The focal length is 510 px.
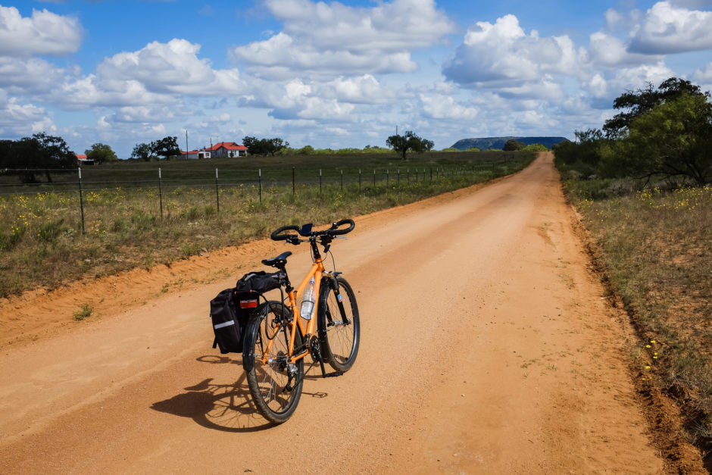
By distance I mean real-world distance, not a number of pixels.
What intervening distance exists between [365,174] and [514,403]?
57.8 metres

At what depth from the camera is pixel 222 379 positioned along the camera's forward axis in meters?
4.95

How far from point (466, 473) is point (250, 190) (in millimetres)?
25536

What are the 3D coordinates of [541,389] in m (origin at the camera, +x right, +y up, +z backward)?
(1.75, -1.43, -4.84)

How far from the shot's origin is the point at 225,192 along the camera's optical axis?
89.7ft

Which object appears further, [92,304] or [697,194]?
[697,194]

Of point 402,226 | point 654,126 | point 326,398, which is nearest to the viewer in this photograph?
point 326,398

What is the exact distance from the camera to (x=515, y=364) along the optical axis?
5.39m

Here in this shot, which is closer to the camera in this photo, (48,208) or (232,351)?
(232,351)

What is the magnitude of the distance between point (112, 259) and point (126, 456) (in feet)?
23.1

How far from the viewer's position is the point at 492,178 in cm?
4550

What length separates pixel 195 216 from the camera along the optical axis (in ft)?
51.2

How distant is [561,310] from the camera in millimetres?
7301

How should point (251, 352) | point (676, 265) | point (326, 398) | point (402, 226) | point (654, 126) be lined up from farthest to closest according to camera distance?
point (654, 126), point (402, 226), point (676, 265), point (326, 398), point (251, 352)

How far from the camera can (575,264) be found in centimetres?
1047

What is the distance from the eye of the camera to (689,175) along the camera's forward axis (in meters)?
22.9

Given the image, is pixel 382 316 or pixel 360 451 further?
pixel 382 316

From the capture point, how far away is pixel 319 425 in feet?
13.7

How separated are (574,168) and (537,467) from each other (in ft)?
206

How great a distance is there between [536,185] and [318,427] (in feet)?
110

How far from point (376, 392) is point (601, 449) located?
6.20 feet

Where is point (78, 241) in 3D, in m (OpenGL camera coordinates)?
(-5.92, -0.08, -10.93)

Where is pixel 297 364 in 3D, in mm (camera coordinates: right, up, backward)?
(-493, -1068, -4305)
